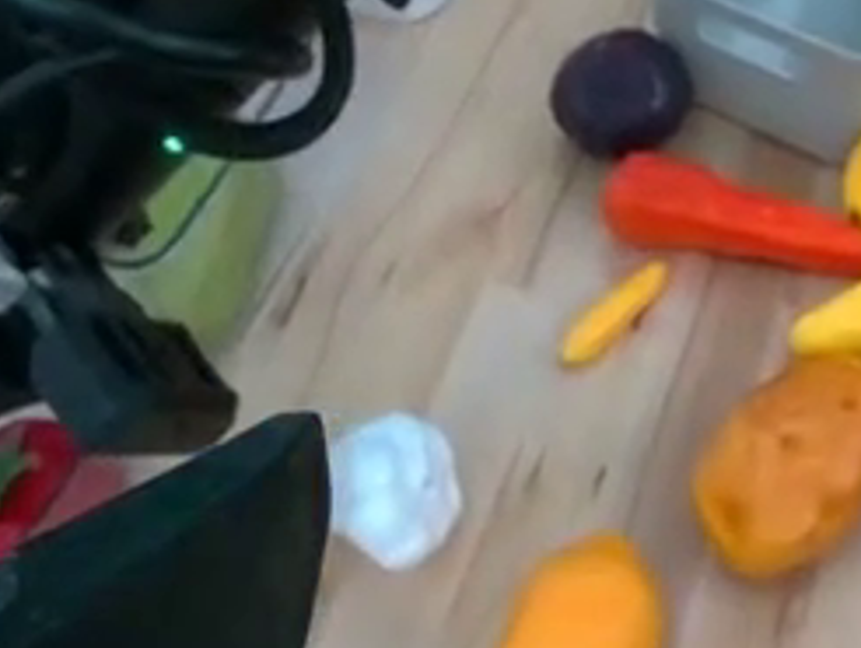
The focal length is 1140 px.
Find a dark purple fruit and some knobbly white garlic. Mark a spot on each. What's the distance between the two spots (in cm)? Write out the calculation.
Dark purple fruit: at (628, 82), depth ≈ 52.0 cm
Knobbly white garlic: at (393, 474), depth ≈ 41.8 cm
Offset in the image plane ≈ 18.4 cm
Depth offset = 52.0 − 41.8 = 10.2 cm
Distance = √(offset in the image plane² + depth offset²) = √(18.4² + 10.2²) = 21.0 cm
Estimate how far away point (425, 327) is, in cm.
51.1
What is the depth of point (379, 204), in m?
0.55
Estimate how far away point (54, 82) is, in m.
0.28
